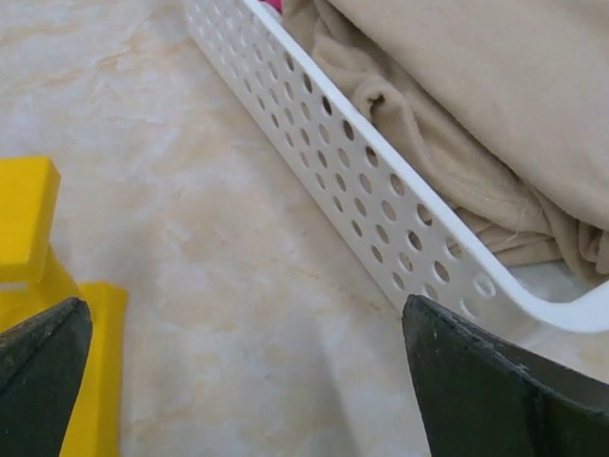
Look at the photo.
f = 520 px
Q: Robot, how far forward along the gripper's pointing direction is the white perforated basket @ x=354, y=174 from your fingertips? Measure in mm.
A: It's 69 mm.
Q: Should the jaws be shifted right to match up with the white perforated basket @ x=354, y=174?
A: yes
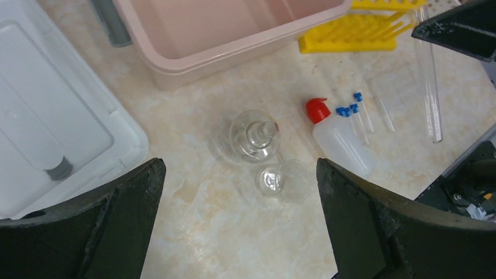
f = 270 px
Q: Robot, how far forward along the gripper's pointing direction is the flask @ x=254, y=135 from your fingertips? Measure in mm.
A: It's 145 mm.
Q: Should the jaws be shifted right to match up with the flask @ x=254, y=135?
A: yes
